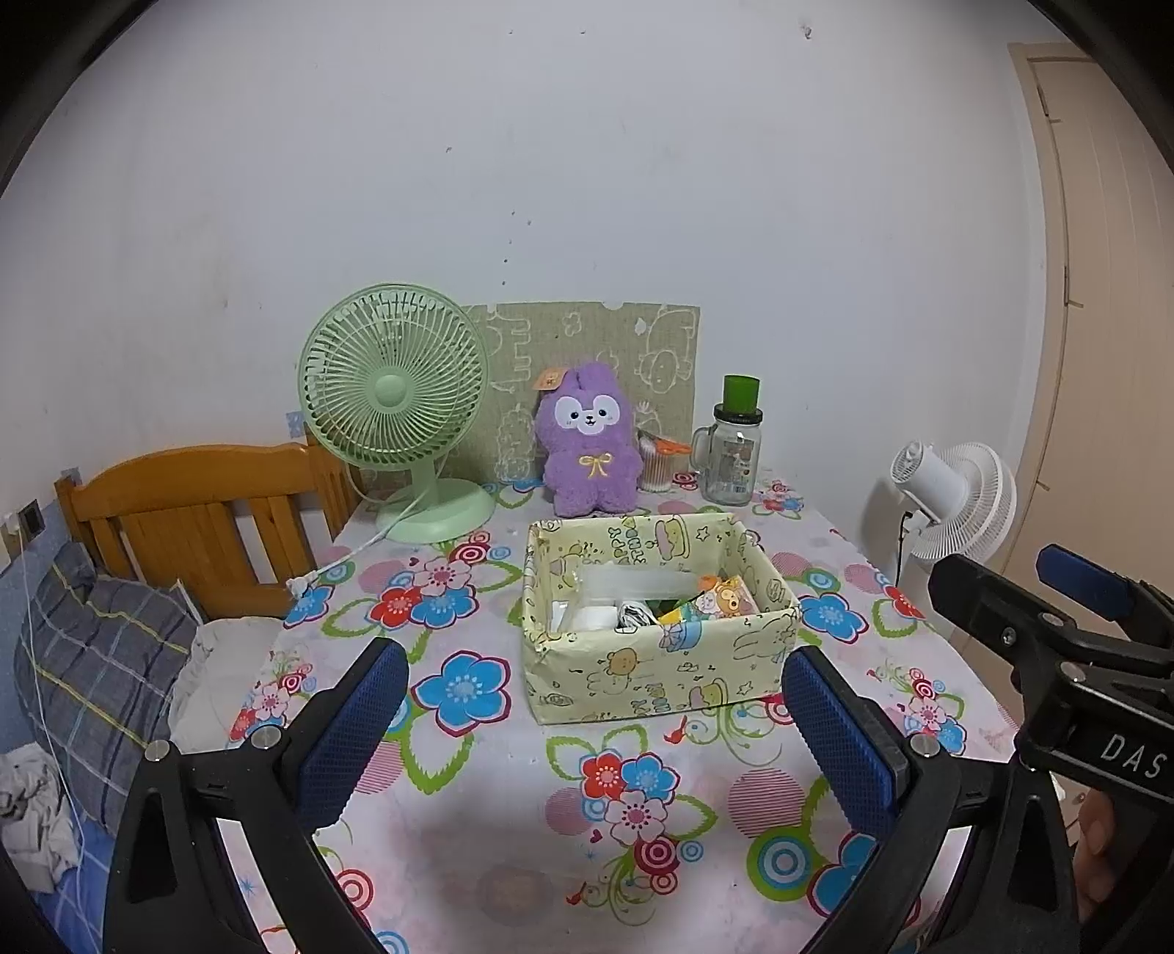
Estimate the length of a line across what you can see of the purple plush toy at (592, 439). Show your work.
Actual size ≈ 13.2 cm
Edges: (543, 450), (636, 431)
Size in the image = √((636 − 543)² + (450 − 431)²) = 95 px
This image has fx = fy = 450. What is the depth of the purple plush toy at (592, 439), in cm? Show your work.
Depth = focal length × actual size / size in the image = 450 × 13.2 / 95 = 62.5 cm
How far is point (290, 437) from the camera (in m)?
0.623
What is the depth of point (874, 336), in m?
0.690
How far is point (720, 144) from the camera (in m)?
0.512
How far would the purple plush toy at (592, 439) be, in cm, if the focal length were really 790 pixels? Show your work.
Depth = focal length × actual size / size in the image = 790 × 13.2 / 95 = 109.8 cm
